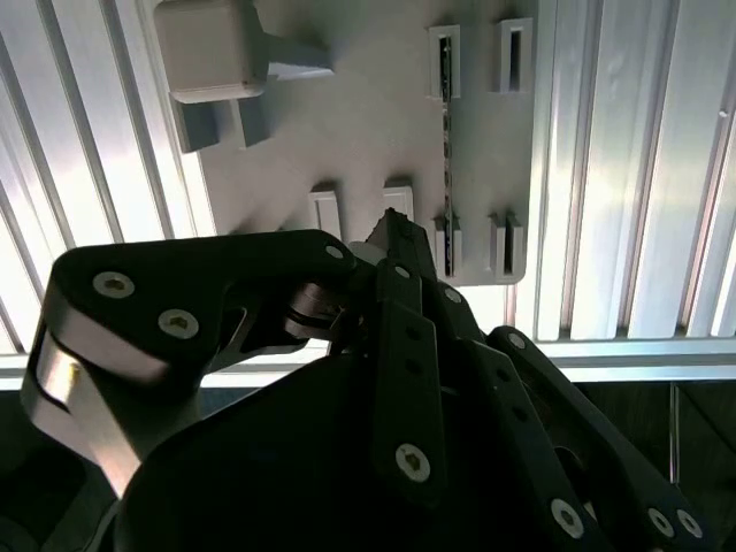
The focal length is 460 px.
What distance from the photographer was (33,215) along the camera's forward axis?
32.9 cm

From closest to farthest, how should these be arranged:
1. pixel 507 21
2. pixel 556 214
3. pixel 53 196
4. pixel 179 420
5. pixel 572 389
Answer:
pixel 179 420, pixel 572 389, pixel 507 21, pixel 556 214, pixel 53 196

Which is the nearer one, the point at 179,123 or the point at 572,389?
the point at 572,389

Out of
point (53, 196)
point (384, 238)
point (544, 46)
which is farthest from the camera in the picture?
point (53, 196)

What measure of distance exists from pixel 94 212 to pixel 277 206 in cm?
13.7

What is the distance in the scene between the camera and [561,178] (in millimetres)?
283

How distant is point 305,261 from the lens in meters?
0.108

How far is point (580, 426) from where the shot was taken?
0.100 metres

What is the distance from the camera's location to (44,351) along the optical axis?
0.079m

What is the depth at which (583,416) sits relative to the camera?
101mm

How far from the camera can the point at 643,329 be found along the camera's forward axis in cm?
32.0

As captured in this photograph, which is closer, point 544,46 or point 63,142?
point 544,46

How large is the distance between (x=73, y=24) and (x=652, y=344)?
1.433 ft

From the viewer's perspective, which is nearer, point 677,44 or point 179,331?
point 179,331

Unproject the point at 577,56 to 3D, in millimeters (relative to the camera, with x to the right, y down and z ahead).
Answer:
(120, -122, 256)

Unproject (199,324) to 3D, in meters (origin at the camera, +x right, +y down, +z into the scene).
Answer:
(-0.029, 0.009, 0.078)

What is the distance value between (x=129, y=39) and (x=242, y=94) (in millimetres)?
187

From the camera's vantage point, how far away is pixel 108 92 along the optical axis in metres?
0.288

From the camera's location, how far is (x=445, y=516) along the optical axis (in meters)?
0.068

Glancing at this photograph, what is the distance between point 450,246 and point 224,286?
20.4 centimetres

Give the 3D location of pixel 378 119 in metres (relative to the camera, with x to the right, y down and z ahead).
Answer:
(0.007, -0.093, 0.275)

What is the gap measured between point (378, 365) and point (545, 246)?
25.0 cm

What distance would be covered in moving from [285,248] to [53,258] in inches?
12.65
